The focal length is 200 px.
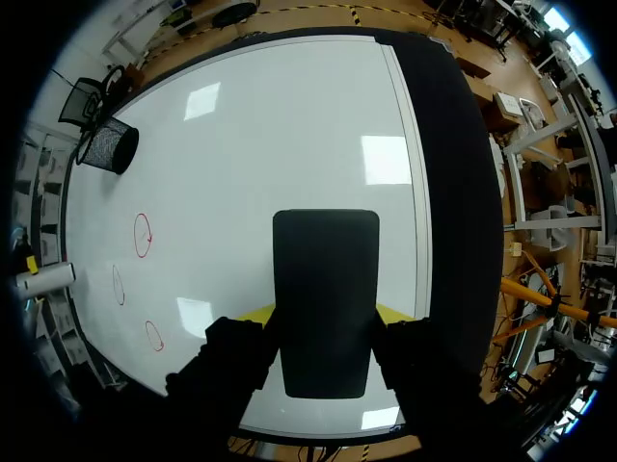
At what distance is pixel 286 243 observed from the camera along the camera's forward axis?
0.093 metres

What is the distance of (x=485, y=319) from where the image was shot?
18.2cm

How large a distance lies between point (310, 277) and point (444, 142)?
0.212 metres

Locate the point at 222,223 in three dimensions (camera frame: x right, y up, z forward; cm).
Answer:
(-10.1, 0.8, 19.1)

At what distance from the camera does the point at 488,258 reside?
18.2 centimetres

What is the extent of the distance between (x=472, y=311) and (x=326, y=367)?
0.672ft

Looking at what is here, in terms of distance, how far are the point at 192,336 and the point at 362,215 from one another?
0.818ft

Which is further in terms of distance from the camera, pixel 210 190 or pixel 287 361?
pixel 210 190

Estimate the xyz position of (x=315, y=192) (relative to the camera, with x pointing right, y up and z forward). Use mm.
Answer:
(-4, 36, 188)

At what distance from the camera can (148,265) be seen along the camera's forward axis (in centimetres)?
19.5

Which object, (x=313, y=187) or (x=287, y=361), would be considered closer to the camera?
(x=287, y=361)

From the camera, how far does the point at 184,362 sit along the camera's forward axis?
193mm

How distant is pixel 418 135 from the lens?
18.5 cm

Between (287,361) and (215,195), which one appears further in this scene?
(215,195)

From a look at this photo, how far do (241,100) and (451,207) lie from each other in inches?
10.58

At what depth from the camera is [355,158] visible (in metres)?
0.187

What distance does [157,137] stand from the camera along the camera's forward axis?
19.7 cm

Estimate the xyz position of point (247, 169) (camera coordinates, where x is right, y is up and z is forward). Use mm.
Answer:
(-74, 62, 191)

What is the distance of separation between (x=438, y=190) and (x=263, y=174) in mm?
180

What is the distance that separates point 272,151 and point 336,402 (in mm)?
302

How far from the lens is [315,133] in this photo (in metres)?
0.189
